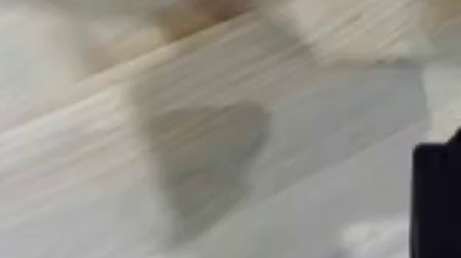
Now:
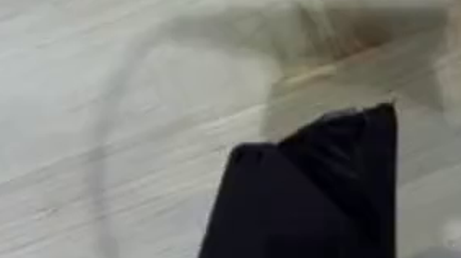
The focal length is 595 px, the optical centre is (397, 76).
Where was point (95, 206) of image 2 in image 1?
out of view
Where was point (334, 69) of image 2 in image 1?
[168, 53]
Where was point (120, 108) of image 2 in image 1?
out of view
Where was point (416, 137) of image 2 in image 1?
[286, 135]
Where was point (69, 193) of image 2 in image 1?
out of view
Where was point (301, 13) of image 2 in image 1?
out of view
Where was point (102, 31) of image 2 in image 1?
out of view
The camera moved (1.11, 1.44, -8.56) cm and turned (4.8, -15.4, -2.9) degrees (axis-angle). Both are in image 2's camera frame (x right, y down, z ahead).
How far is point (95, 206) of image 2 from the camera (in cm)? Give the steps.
Same point in image 1: out of view, so can't triangulate
Depth ≈ 36.3 cm
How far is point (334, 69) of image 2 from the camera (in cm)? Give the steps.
Same point in image 1: (168, 53)
Lens distortion: small
Corrected for the turn = (168, 53) rotated by (-4.8, 15.4, 2.9) degrees = (338, 96)
Disparity in y = 96 - 69 = 27 px
Pixels from centre = 96 - 76 = 20 px
Depth = (focal length * move down - pixels from centre * move ahead) / disparity = (595 * 1.44 - 20 * (-8.56)) / 27 = (856.8 - (-171.2)) / 27 = 1028 / 27 = 38.1 cm
